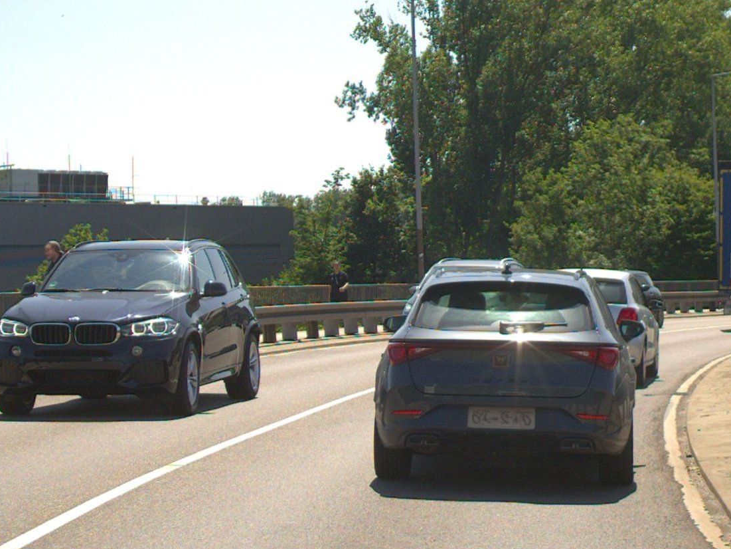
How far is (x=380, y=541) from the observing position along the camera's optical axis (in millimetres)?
12369

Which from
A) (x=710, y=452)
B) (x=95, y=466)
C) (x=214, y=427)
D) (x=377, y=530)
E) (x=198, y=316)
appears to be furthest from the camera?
(x=198, y=316)

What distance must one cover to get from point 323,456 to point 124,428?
3.38 m

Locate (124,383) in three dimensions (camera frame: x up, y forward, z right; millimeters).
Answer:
(-1060, 22378, -2371)

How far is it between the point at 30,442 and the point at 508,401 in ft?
20.5

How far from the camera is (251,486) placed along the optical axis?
15295mm

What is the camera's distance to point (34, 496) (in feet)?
48.1

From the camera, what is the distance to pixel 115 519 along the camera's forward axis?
43.4 ft

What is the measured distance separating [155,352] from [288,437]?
2.68 m

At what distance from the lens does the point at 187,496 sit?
1446 cm

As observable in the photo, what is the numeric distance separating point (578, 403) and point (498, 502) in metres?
0.97

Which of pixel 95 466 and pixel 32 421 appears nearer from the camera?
pixel 95 466

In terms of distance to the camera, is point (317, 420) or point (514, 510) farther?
point (317, 420)

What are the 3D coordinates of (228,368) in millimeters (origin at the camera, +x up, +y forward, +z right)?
(-951, 23094, -1397)

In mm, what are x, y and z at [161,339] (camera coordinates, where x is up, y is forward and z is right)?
(-634, 22169, -1993)

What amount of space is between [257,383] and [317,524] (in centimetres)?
1228

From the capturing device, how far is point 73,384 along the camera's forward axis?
22.4 meters

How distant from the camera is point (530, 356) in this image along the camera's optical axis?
14.0 m

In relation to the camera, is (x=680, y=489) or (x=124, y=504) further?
(x=680, y=489)

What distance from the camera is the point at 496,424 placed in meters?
14.1

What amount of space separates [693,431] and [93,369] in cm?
578

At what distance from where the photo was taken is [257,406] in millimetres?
24355

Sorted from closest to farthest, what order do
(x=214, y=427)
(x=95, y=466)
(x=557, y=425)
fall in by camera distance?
(x=557, y=425) → (x=95, y=466) → (x=214, y=427)
